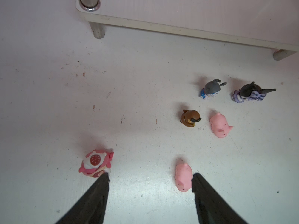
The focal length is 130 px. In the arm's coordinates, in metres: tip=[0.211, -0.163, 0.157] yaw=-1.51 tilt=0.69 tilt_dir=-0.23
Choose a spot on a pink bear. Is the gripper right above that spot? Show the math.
Pink bear: at (95, 162)
Where the gripper would land: (132, 154)
Offset right in the picture ~ -0.054 m
Offset up in the picture ~ -0.002 m
Picture right, in the arm's axes = (cos(yaw), sin(yaw)) = (cos(-1.51), sin(-1.51)) = (0.061, -0.998)
Picture up, in the arm's axes = (-sin(yaw), cos(yaw)) = (0.998, 0.061)
Move = offset right * picture right + offset up * picture up = -0.054 * (0.061, -0.998) + (-0.002) * (0.998, 0.061) = (-0.005, 0.054) m
Goal = tip + move = (0.211, -0.163) + (-0.005, 0.054) = (0.206, -0.109) m
Length of the move = sqrt((-0.005)**2 + 0.054**2) = 0.054 m
Lined up (within 0.02 m)? 0.054 >= 0.02, so no
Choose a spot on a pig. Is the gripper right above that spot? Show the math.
Pig: at (183, 180)
Where the gripper would land: (132, 154)
Offset right in the picture ~ 0.087 m
Offset up in the picture ~ -0.040 m
Picture right, in the arm's axes = (cos(yaw), sin(yaw)) = (cos(-1.51), sin(-1.51)) = (0.061, -0.998)
Picture up, in the arm's axes = (-sin(yaw), cos(yaw)) = (0.998, 0.061)
Move = offset right * picture right + offset up * picture up = 0.087 * (0.061, -0.998) + (-0.040) * (0.998, 0.061) = (-0.035, -0.089) m
Goal = tip + move = (0.211, -0.163) + (-0.035, -0.089) = (0.176, -0.252) m
Length of the move = sqrt((-0.035)**2 + (-0.089)**2) = 0.096 m
Lined up (within 0.02 m)? 0.096 >= 0.02, so no
